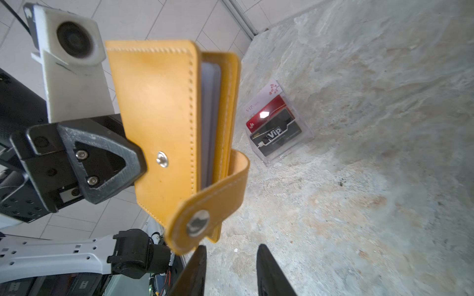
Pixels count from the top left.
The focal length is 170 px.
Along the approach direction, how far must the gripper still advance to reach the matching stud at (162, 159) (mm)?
24 mm.

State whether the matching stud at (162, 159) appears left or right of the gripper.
Left.

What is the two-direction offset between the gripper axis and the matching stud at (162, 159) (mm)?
37 mm to the left; 45 mm up.

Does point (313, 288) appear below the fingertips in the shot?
Yes.

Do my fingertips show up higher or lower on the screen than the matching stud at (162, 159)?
Lower.

